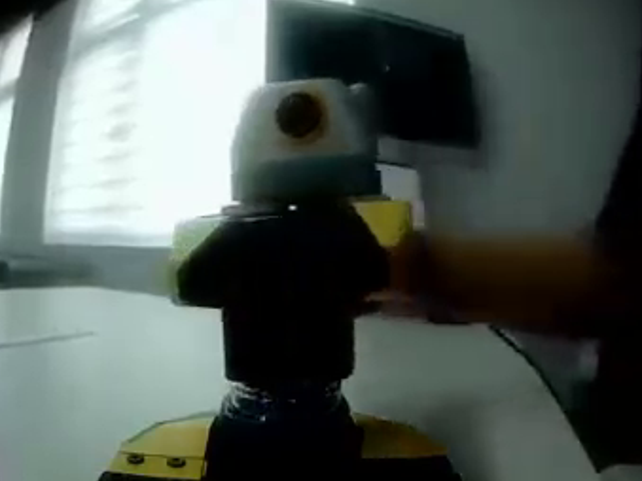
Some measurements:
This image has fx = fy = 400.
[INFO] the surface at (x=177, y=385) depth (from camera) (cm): 37.0
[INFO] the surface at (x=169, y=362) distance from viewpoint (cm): 44.8
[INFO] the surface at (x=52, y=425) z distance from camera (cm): 22.7
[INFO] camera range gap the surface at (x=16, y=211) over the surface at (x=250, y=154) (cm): 169.5
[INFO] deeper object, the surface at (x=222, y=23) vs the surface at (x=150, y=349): surface at (x=222, y=23)
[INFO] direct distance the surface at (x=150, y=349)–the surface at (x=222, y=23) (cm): 142.3
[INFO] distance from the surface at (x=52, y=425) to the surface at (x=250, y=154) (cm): 24.5
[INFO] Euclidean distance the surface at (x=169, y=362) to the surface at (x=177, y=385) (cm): 8.6
